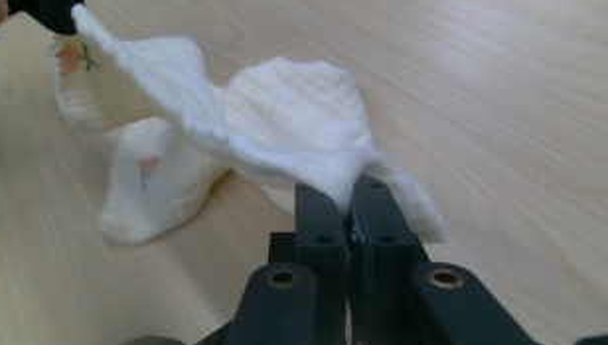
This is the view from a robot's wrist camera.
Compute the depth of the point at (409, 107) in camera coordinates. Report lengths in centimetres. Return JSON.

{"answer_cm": 27.6}

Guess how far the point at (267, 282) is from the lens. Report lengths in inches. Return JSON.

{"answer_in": 2.7}

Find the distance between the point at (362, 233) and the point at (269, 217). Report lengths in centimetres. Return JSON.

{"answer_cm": 15.8}

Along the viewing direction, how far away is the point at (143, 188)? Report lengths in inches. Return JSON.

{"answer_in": 10.2}

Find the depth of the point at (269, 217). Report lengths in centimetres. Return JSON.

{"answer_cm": 24.0}

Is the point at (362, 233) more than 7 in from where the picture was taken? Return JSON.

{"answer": false}

